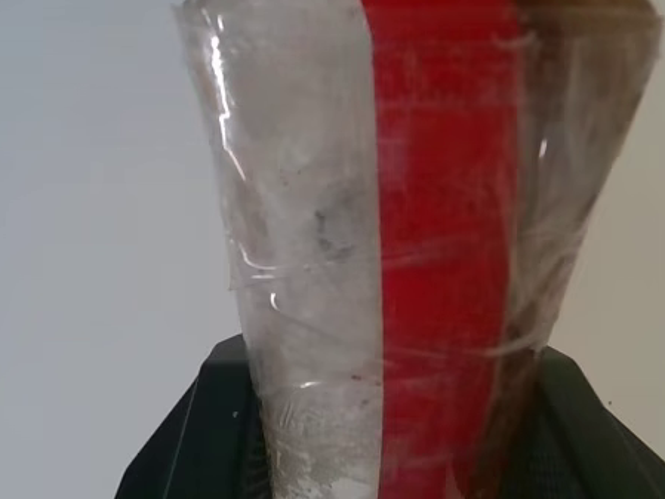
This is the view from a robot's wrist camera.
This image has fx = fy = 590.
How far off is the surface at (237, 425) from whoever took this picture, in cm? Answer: 6.6 centimetres.
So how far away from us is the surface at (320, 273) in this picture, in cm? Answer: 6.4 centimetres.
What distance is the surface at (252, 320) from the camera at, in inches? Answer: 2.7 inches.
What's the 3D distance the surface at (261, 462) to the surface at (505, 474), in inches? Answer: 1.3 inches.
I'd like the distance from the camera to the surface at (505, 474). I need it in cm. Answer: 7.6 centimetres.
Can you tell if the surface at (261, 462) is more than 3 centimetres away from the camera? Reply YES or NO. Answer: YES.
